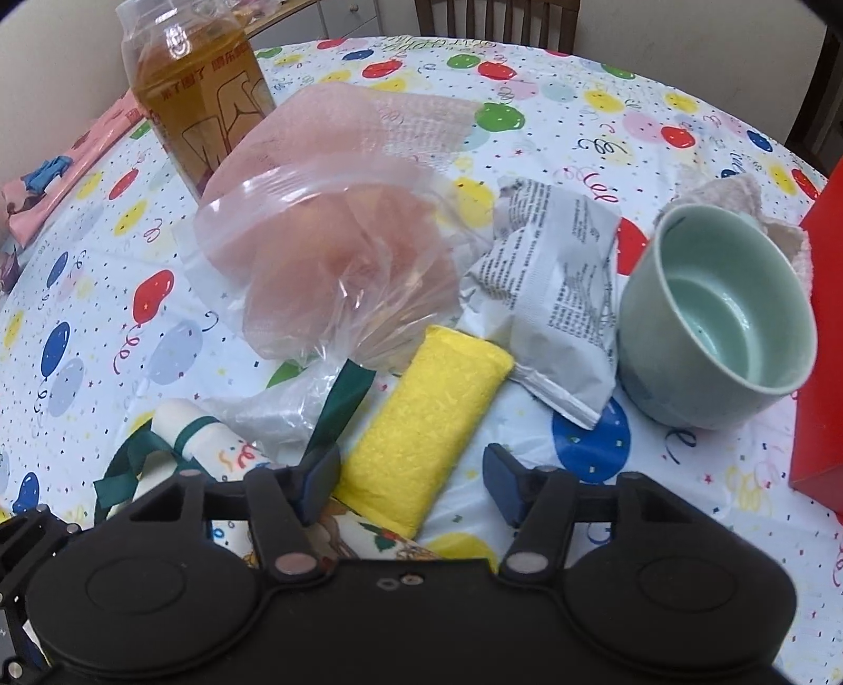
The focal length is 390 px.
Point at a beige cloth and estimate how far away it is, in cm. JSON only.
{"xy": [727, 192], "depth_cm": 18.7}
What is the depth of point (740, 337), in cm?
14.3
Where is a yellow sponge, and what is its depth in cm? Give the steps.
Position in the image: (422, 422)
Opposite edges: (382, 404), (463, 450)
Apparent size = sqrt((463 - 382)^2 + (450 - 404)^2) = 93 px
Actual size: about 3.9 cm
Distance = focal length * actual size / apparent size = 390 * 3.9 / 93 = 16.4 cm
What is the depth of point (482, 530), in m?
0.15
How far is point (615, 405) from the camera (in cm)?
16.6
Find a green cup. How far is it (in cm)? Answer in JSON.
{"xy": [717, 316], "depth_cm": 15.3}
